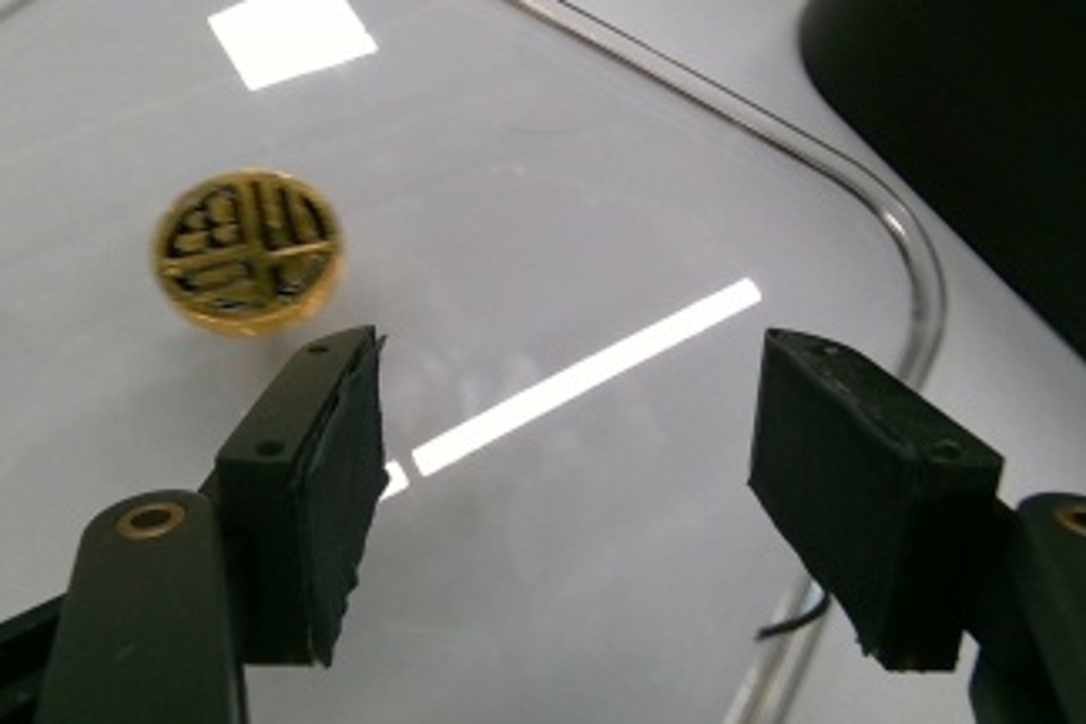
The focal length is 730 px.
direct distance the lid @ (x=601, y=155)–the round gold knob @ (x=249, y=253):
9.9 centimetres.
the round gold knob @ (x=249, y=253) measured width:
3.4 centimetres.
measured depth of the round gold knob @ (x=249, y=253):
13.6 centimetres.
